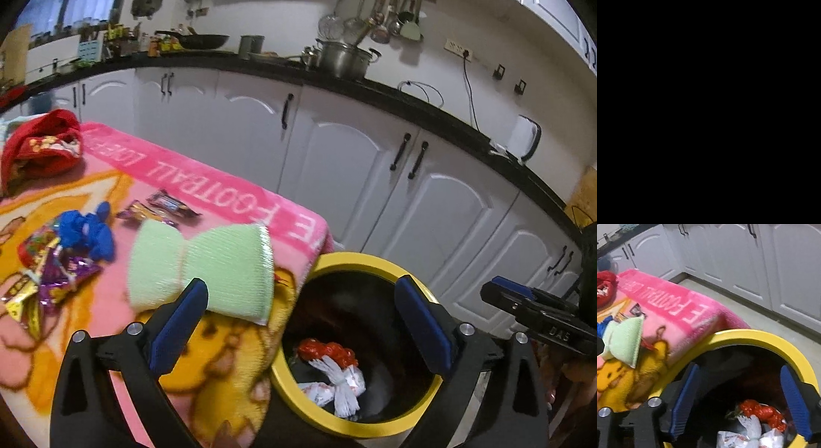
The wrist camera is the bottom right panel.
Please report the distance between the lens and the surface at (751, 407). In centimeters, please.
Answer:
42.5
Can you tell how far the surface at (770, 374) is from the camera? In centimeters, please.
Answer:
35.0
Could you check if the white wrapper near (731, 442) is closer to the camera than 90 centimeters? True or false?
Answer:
True
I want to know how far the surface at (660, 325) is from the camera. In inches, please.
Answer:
13.9
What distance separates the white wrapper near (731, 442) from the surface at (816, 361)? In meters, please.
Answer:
0.583
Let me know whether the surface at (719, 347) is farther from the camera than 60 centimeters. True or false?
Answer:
False
